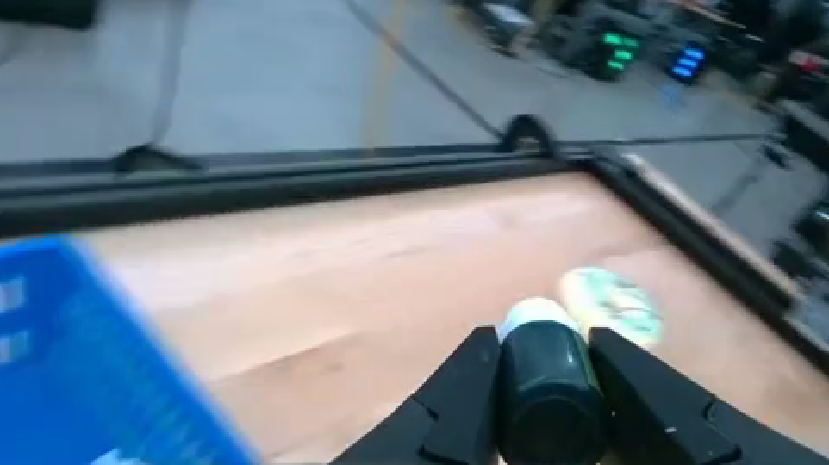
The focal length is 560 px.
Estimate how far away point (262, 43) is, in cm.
246.8
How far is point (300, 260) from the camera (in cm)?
34.4
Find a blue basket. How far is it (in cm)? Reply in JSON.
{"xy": [64, 398], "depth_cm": 22.2}
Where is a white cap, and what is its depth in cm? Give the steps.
Location: (536, 310)
Edges: (504, 321), (568, 314)
Size in the image = √((568 − 504)² + (321 − 314)²) = 64 px
Real size ≈ 1.2 cm
Depth = focal length × real size / size in the image = 560 × 1.2 / 64 = 10.5 cm
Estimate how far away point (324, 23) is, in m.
2.969
